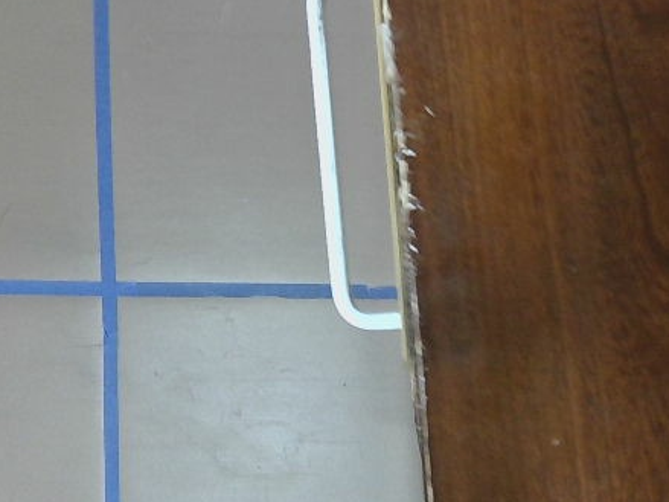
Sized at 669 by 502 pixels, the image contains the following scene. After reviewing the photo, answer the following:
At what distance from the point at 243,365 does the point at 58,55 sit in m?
0.245

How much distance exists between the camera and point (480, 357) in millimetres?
271

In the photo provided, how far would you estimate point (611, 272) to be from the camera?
0.268m

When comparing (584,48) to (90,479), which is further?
(90,479)

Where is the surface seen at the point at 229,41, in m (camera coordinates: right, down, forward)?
(-0.071, -0.141, 0.494)

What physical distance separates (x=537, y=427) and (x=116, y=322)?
1.076 ft

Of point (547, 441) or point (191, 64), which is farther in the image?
point (191, 64)

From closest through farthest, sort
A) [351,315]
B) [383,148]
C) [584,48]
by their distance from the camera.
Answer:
[584,48], [351,315], [383,148]

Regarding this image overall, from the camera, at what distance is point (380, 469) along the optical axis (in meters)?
0.490

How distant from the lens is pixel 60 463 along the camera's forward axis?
0.506 m

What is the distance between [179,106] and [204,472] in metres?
0.255

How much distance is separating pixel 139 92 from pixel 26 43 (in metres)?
0.083

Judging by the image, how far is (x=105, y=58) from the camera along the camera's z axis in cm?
50.0

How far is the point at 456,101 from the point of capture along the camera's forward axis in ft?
0.886

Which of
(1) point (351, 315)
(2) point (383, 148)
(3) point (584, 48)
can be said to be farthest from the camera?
(2) point (383, 148)

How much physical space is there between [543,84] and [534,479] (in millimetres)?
154

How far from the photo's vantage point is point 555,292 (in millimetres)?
269

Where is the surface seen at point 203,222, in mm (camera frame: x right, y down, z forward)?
(-90, -20, 497)

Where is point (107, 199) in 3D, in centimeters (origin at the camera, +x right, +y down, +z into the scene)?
(-15.5, -3.5, 50.1)

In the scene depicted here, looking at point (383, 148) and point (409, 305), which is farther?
point (383, 148)

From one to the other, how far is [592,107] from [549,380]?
107 mm

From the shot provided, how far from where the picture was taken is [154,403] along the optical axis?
1.643 feet

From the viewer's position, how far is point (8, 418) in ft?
1.668
